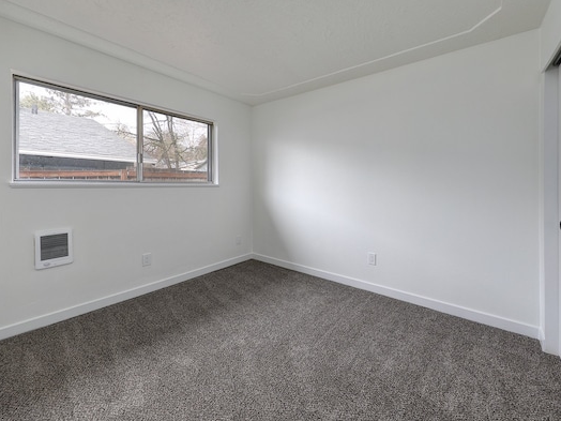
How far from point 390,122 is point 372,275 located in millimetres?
1676

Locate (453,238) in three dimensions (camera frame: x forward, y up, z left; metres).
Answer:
(2.18, -0.25, -1.61)

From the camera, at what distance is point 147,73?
283cm

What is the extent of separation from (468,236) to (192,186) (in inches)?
121

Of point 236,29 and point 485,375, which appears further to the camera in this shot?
point 236,29

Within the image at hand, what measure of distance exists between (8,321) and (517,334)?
3.99 meters

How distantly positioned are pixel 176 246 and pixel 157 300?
645mm

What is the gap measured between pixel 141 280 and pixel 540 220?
372cm

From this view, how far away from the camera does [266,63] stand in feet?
8.39

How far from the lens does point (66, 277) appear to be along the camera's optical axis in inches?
96.4

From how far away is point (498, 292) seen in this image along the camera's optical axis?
1.97 m

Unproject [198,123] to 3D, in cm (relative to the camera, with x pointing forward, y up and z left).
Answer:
(343, 116, 105)

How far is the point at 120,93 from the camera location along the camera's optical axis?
8.73 ft

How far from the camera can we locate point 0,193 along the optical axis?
214cm

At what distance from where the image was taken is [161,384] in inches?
63.8

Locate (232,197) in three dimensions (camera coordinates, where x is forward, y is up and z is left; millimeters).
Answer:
(3782, 198, 664)

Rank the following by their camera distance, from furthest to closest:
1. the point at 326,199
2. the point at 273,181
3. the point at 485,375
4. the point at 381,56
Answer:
the point at 273,181 → the point at 326,199 → the point at 381,56 → the point at 485,375

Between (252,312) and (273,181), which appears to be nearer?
(252,312)

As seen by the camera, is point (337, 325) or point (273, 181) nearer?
point (337, 325)

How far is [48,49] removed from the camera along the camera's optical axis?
2.25 m

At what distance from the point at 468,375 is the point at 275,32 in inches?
111

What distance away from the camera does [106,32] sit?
216 cm

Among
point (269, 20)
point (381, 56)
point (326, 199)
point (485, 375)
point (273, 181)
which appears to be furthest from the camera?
point (273, 181)
